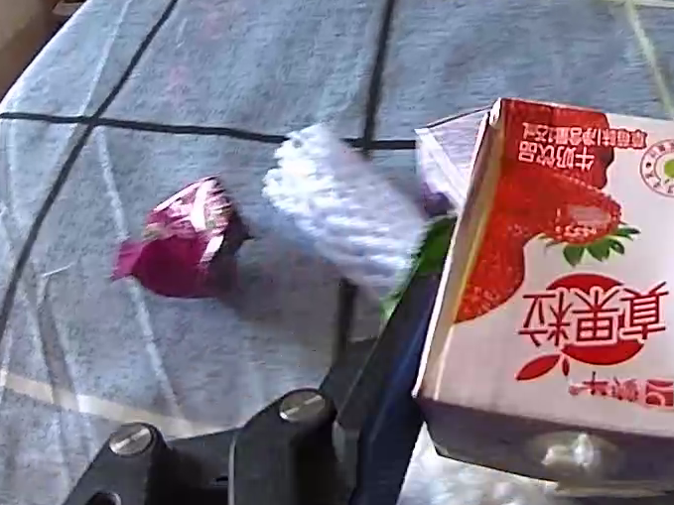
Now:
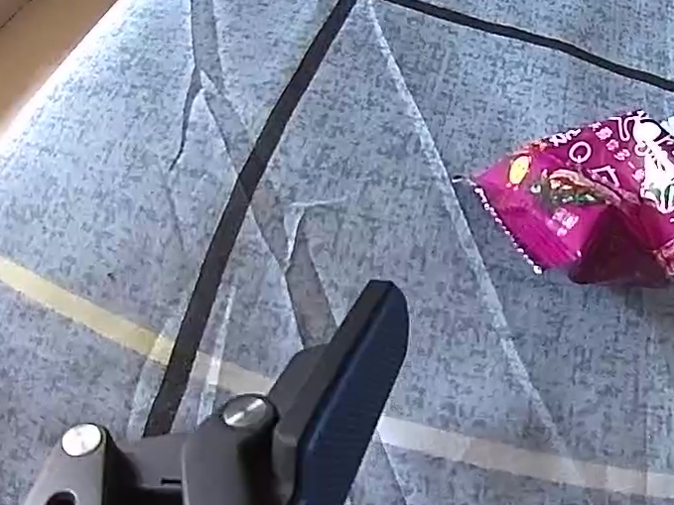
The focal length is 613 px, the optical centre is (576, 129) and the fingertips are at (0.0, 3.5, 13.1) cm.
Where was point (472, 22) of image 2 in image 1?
[166, 128]
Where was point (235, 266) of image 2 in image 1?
[13, 316]
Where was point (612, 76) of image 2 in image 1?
[260, 146]
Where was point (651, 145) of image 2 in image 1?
[204, 196]
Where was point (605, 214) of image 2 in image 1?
[150, 247]
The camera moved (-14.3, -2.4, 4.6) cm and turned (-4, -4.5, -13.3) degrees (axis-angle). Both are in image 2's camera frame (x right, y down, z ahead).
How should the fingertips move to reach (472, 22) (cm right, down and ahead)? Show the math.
Match in image 1: (166, 128)
Lens distortion: too large to triangulate
Estimated depth ≈ 23.4 cm
Right of the camera = (x - centre x) · depth / focal length = (472 - 576) · 23.4 / 613 = -4.0 cm
Down from the camera = (y - centre y) · depth / focal length = (22 - 129) · 23.4 / 613 = -4.1 cm
From the fingertips = (right, down, depth) - fingertips = (-4.0, -4.1, 23.4) - (0.0, 3.5, 13.1) = (-4.0, -7.6, 10.3) cm
Between the fingers? no
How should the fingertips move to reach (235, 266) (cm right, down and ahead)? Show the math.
Match in image 1: (13, 316)
Lens distortion: too large to triangulate
Estimated depth ≈ 14.0 cm
Right of the camera ≈ -8.9 cm
Down from the camera ≈ 3.6 cm
From the fingertips = (right, down, depth) - fingertips = (-8.9, 3.6, 14.0) - (0.0, 3.5, 13.1) = (-8.9, 0.1, 0.9) cm
Between the fingers? no
